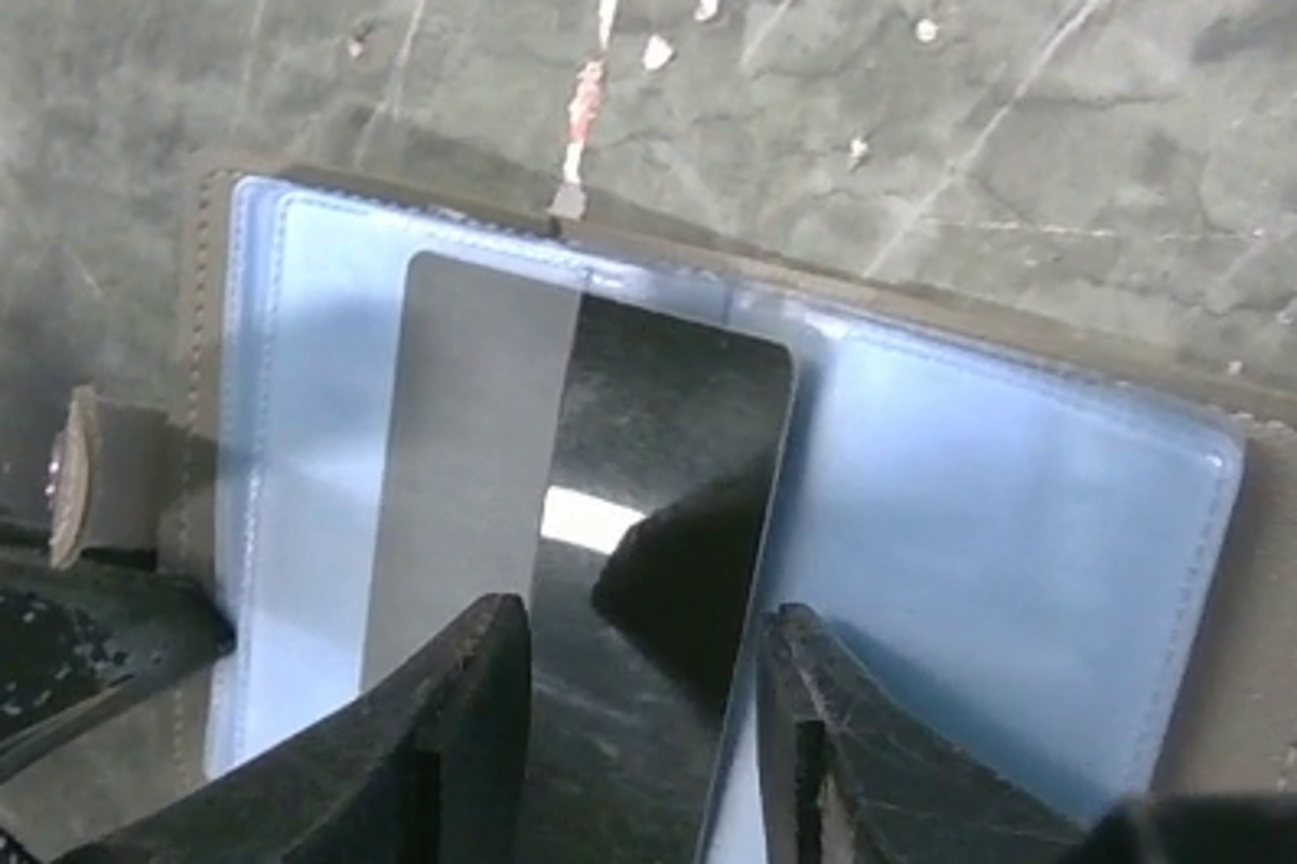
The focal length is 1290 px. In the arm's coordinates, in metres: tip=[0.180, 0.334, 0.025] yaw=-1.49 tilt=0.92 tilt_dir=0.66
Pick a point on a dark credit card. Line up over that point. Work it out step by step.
Dark credit card: pixel (588, 513)
Spot straight below the gripper: (689, 606)
Offset right in the picture ≈ -0.014 m
Offset up in the picture ≈ 0.010 m
Picture right, in the arm's axes = (cos(yaw), sin(yaw)) = (cos(-1.49), sin(-1.49)) = (0.081, -0.997)
Picture up, in the arm's axes = (-sin(yaw), cos(yaw)) = (0.997, 0.081)
Move = offset right × picture right + offset up × picture up = -0.014 × (0.081, -0.997) + 0.010 × (0.997, 0.081) = (0.009, 0.015) m
New position = tip + move = (0.180, 0.334) + (0.009, 0.015) = (0.189, 0.349) m
Distance to move = √(0.009² + 0.015²) = 0.017 m
Lined up already (within 0.02 m)? 0.017 < 0.02, so yes
